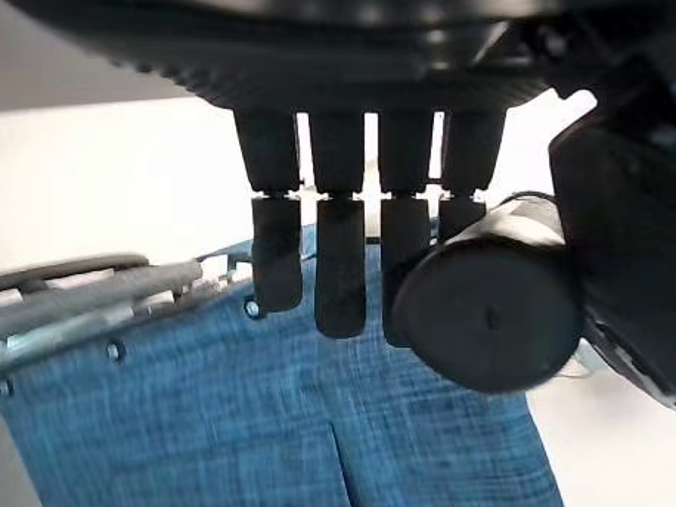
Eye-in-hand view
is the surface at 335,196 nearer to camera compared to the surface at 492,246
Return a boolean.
false
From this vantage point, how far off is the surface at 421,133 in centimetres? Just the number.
10.3
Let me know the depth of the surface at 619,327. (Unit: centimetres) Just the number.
6.4
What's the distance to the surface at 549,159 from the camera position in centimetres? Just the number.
6.6
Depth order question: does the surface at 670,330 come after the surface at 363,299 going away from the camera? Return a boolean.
false
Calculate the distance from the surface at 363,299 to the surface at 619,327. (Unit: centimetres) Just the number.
7.2
